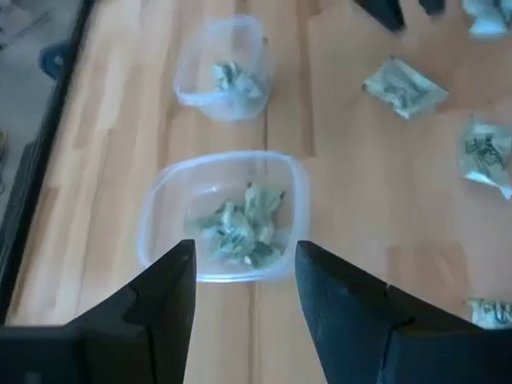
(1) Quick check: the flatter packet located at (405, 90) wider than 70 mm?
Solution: No
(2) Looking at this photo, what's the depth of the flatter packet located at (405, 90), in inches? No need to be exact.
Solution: 10 in
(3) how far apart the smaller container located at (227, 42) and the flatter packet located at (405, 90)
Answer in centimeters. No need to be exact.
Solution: 21 cm
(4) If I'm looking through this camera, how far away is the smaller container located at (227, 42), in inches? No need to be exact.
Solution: 16 in
